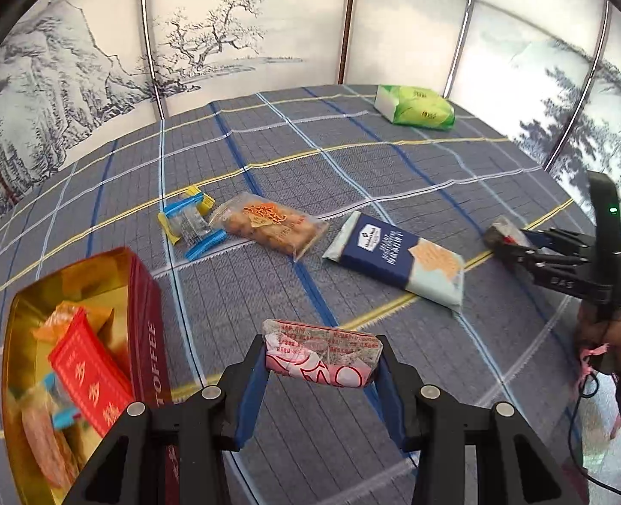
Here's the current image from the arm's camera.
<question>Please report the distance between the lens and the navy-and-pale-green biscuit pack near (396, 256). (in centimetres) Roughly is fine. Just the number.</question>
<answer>21</answer>
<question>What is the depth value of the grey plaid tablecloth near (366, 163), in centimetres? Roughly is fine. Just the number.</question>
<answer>32</answer>
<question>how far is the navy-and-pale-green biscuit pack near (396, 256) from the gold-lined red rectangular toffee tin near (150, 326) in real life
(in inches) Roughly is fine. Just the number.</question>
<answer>8</answer>
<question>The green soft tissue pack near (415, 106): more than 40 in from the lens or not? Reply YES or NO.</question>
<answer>NO.</answer>
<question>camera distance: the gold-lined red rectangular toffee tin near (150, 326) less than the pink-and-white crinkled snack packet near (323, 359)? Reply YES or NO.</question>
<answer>NO.</answer>
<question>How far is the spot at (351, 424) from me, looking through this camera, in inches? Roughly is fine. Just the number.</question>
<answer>6</answer>
